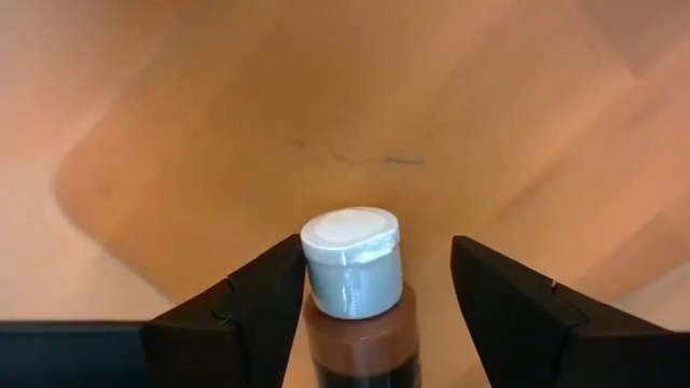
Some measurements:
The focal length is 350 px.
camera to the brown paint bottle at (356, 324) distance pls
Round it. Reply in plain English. The z-distance from the camera to the brown paint bottle at (356, 324) is 4 inches.
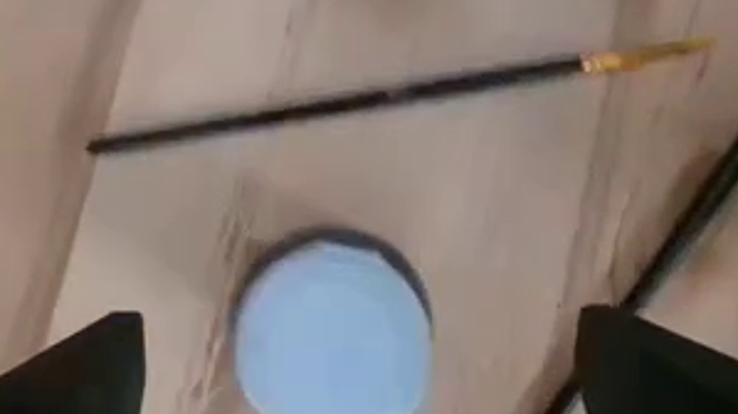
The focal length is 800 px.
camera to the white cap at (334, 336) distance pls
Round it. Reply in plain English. The z-distance from the camera to the white cap at (334, 336) is 8 inches.
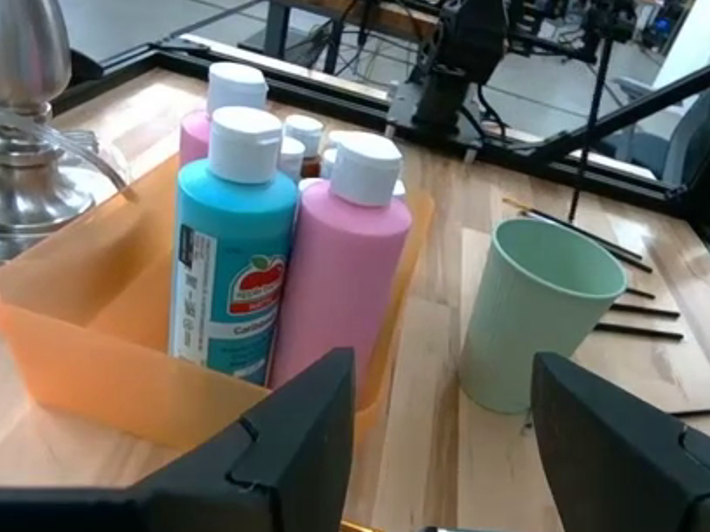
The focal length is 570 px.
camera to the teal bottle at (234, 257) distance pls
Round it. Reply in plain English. The z-distance from the camera to the teal bottle at (234, 257) is 9 inches.
